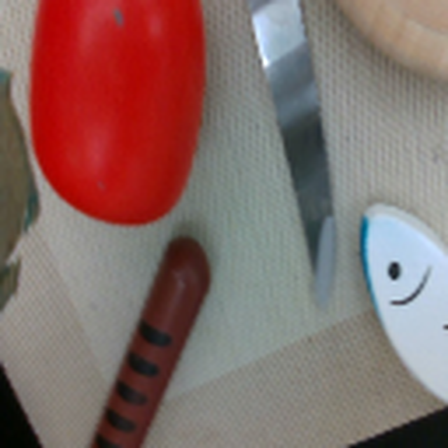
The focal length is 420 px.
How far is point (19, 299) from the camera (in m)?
0.171
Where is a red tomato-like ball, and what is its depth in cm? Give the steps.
Location: (117, 85)
Endpoints: (33, 112), (201, 112)
Apparent span = 201 − 33 = 168 px
Actual span ≈ 4.6 cm
Depth = focal length × actual span ÷ apparent span = 420 × 4.6 ÷ 168 = 11.5 cm
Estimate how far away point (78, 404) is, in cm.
17.9
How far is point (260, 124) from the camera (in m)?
0.151
